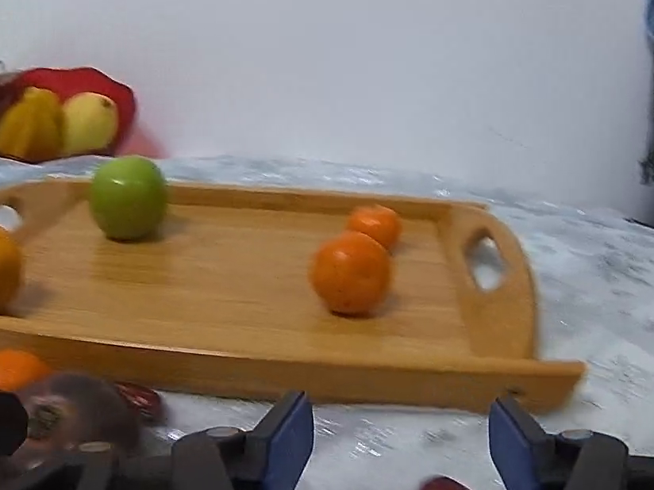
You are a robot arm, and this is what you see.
how wide would u say the bigger mandarin at pixel 351,269 is
1. 166 mm 2. 67 mm 3. 105 mm 4. 42 mm
4
How far does the camera sit from the apple at pixel 126,191?
1. 43 mm 2. 360 mm 3. 87 mm 4. 177 mm
2
Compute the norm of the vector from the apple at pixel 126,191 to the bigger mandarin at pixel 351,269.
1. 176 mm 2. 96 mm
1
At what distance from the camera does the bigger mandarin at pixel 351,269 appear?
1. 298 mm 2. 141 mm
1
